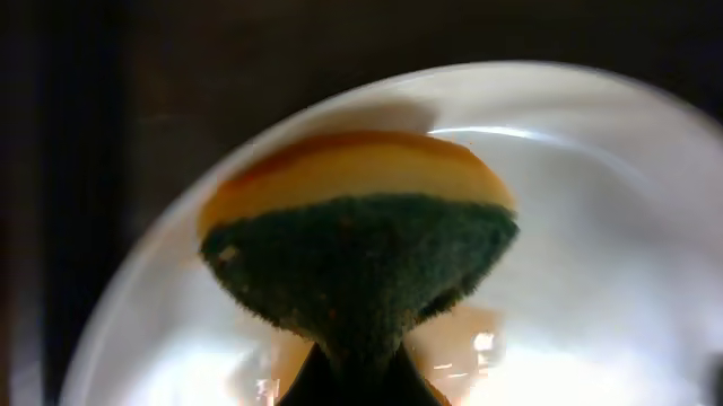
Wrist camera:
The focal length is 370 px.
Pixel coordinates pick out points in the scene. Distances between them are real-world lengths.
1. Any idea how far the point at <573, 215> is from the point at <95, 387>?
About 5.3 inches
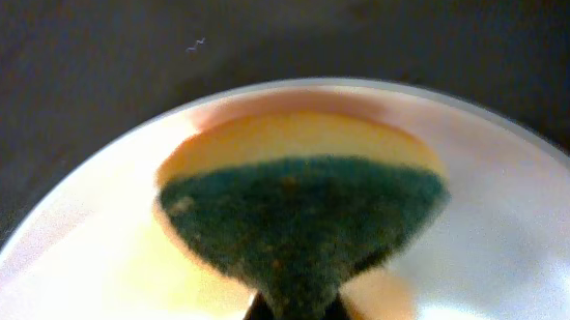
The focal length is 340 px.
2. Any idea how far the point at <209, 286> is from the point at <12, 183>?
About 2.4 inches
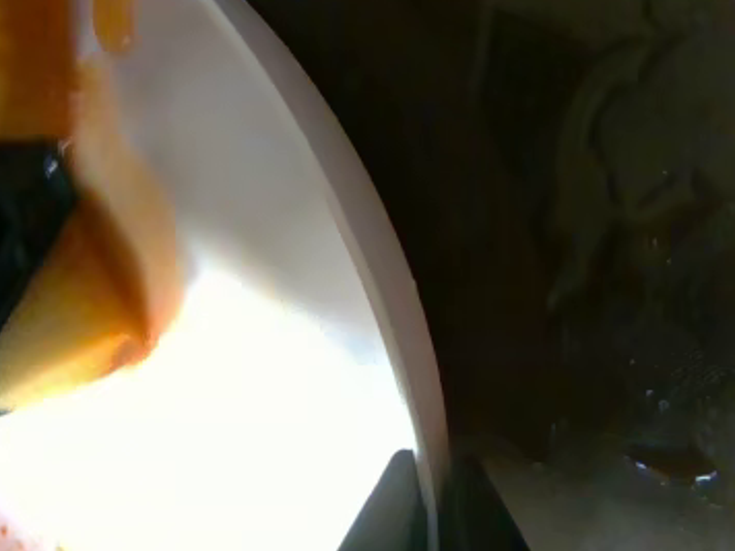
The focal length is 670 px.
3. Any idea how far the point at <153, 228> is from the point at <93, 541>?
About 3.5 inches
